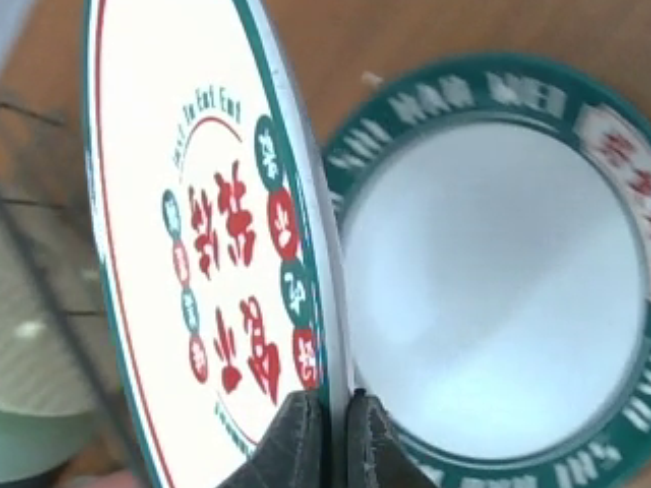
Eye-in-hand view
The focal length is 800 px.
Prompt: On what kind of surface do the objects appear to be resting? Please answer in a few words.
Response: A brown, wood-like surface

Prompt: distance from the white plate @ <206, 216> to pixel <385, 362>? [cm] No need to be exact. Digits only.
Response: 18

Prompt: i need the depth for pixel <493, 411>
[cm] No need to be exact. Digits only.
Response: 35

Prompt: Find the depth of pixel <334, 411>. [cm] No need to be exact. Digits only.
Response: 13

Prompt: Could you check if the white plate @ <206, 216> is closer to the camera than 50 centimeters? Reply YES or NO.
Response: YES

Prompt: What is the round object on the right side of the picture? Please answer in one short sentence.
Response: It is a white plate with a wide green rim.

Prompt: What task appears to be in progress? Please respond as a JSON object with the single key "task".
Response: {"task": "handling a plate with the gripper"}

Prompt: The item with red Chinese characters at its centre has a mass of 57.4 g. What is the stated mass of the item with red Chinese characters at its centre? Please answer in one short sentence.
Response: The stated mass of the item is 57.4 g.

